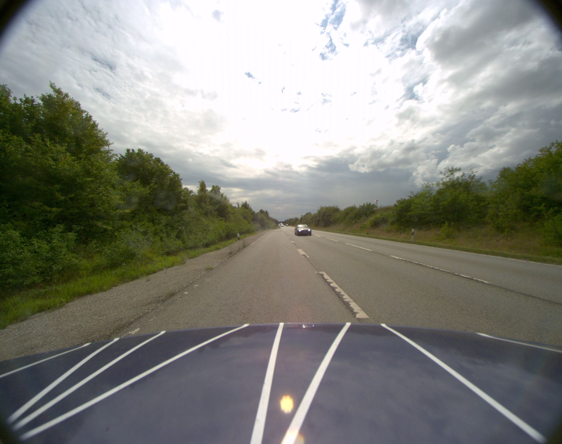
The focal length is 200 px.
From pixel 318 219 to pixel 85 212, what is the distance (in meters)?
62.1

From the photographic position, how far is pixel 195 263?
10.5 metres

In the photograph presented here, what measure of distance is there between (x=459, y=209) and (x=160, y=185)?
2208 cm

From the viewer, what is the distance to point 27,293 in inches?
198

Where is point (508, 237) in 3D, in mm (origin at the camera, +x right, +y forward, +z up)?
(13077, 11421, -780)

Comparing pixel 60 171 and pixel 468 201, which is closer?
pixel 60 171

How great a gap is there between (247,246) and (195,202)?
11.5 m

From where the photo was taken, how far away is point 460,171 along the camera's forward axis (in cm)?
1928

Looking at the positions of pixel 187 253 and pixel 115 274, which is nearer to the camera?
pixel 115 274

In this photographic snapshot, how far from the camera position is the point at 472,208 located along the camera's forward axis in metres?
14.5

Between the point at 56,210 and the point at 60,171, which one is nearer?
the point at 60,171

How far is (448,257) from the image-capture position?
856 centimetres

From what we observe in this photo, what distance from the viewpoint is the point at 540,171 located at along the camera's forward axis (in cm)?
1205

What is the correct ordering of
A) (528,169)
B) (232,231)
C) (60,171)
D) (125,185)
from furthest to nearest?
(232,231), (528,169), (125,185), (60,171)

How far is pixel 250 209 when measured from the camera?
193ft

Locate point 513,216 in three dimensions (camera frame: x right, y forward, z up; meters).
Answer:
(13.85, 11.80, 0.47)

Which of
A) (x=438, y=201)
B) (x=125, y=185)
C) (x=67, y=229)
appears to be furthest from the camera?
(x=438, y=201)

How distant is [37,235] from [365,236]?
2306 centimetres

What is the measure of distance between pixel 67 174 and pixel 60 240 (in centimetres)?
249

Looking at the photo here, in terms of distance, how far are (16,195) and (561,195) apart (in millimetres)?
23516

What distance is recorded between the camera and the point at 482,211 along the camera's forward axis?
15194 mm

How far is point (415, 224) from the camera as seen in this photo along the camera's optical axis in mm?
20214

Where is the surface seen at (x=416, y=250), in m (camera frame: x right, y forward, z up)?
(7.47, 10.95, -1.44)
